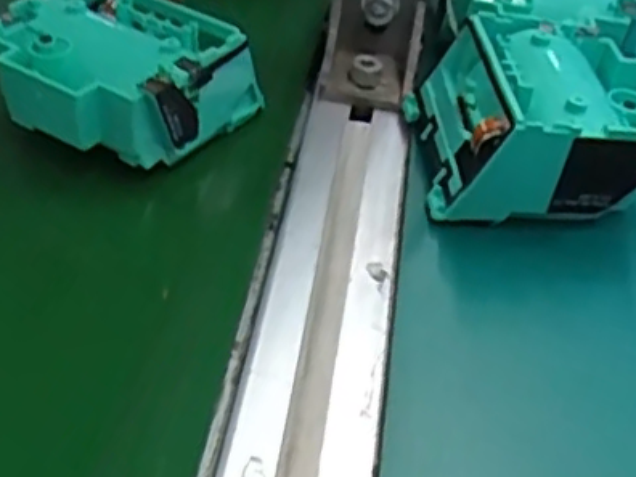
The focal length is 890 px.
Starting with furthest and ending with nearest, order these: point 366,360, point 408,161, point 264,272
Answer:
point 408,161
point 264,272
point 366,360

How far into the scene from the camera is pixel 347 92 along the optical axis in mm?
355

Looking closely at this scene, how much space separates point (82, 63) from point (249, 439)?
0.145 m

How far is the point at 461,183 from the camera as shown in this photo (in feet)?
0.947

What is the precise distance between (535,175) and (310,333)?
0.091 meters

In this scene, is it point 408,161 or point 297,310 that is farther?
point 408,161

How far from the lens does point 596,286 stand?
0.292 metres

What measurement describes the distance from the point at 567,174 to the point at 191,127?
12.5 centimetres

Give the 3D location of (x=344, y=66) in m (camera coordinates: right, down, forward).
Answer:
(0.011, -0.070, 0.363)

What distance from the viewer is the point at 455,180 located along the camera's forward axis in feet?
0.964

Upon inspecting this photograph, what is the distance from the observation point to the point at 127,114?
28.3 cm

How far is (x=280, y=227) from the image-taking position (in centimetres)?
29.4

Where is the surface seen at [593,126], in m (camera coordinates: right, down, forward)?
(0.085, -0.035, 0.278)

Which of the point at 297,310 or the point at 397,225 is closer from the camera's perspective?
the point at 297,310

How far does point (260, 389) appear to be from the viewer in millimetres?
238

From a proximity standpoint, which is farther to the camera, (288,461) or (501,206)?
(501,206)

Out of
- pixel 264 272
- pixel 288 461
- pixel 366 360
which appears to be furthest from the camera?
pixel 264 272

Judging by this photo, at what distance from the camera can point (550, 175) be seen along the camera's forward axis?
28.5 cm

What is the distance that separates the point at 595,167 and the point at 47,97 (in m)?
0.175

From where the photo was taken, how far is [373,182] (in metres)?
0.314

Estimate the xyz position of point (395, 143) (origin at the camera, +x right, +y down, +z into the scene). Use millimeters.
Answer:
(29, -35, 334)

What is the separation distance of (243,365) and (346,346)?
0.029m

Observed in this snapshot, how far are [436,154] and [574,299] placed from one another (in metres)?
0.067
